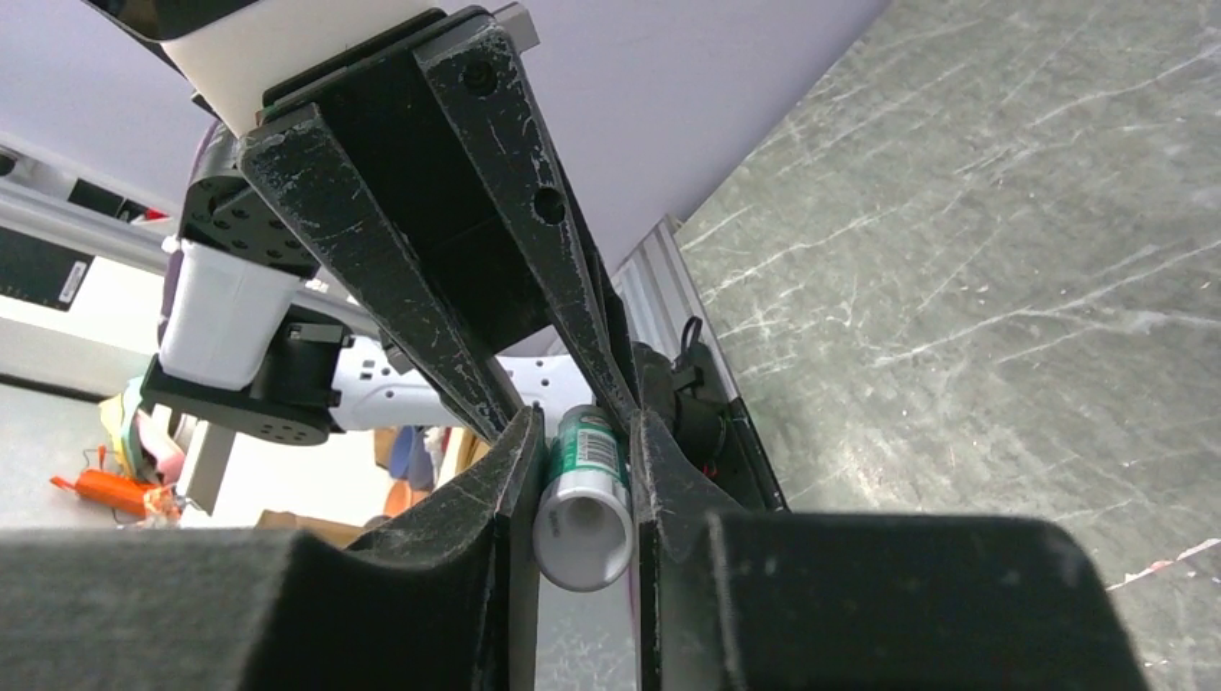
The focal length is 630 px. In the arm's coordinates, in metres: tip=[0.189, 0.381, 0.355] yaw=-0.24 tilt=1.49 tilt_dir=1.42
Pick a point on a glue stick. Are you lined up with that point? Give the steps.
Glue stick: at (582, 524)
Going straight down, the gripper lands at: (1091, 599)
Offset right in the picture ≈ 0.010 m (measured parallel to the ground, though from here the point appears left of the landing spot)
Offset up in the picture ≈ -0.029 m (measured parallel to the ground, though from here the point appears above the landing spot)
Picture right, in the arm's axes = (cos(yaw), sin(yaw)) = (cos(-0.24), sin(-0.24)) = (0.971, -0.238)
Picture up, in the arm's axes = (-sin(yaw), cos(yaw)) = (0.238, 0.971)
Move = offset right × picture right + offset up × picture up = 0.010 × (0.971, -0.238) + (-0.029) × (0.238, 0.971) = (0.003, -0.031) m
New position = tip + move = (0.189, 0.381) + (0.003, -0.031) = (0.192, 0.350) m
Length of the move = √(0.003² + (-0.031)²) = 0.031 m
Lined up (within 0.02 m)? 0.031 ≥ 0.02, so no
